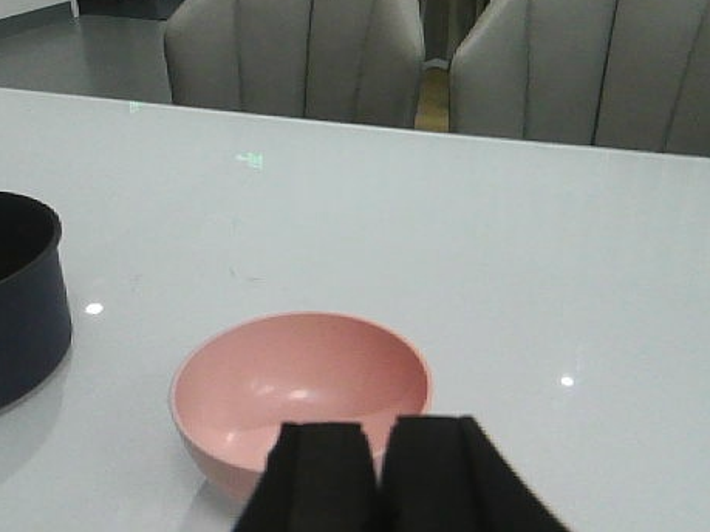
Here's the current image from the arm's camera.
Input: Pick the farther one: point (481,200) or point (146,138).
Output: point (146,138)
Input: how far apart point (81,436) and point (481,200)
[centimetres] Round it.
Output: 44 cm
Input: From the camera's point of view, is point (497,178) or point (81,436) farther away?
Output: point (497,178)
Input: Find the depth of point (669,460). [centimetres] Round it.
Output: 42 cm
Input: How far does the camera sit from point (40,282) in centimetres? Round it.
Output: 46 cm
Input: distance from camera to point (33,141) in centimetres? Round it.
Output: 89 cm
